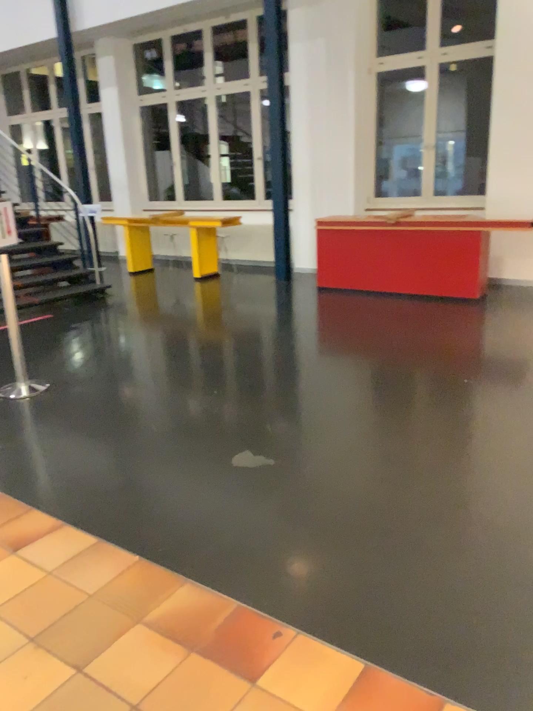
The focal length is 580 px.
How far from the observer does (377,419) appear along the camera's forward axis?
141 inches

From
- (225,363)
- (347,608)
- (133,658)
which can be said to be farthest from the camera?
(225,363)

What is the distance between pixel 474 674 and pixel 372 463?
4.44ft

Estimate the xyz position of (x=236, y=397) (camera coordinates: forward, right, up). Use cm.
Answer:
(399, -20, -34)

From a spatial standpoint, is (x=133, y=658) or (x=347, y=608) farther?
(x=347, y=608)

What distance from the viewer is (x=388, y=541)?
2.37m

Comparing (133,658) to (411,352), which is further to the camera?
(411,352)

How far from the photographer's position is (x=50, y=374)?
15.1 ft

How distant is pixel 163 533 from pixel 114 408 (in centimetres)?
155

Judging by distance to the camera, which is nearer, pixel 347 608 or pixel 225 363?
pixel 347 608

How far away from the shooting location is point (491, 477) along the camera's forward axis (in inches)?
111

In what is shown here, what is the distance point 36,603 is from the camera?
83.8 inches

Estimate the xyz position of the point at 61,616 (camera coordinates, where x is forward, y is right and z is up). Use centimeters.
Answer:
(205, -72, -94)

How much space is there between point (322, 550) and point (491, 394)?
2021 mm

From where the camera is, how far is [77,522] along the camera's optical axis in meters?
2.61

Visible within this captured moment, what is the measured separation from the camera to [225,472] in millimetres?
2996

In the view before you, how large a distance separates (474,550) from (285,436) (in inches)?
52.4

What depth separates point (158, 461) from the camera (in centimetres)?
315

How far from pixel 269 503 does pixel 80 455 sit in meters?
1.20

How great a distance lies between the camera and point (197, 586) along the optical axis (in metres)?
2.17

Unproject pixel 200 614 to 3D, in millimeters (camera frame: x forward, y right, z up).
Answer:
(2031, -227, -924)

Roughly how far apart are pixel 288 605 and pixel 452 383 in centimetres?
246

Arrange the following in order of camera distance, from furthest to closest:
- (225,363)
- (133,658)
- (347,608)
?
(225,363)
(347,608)
(133,658)
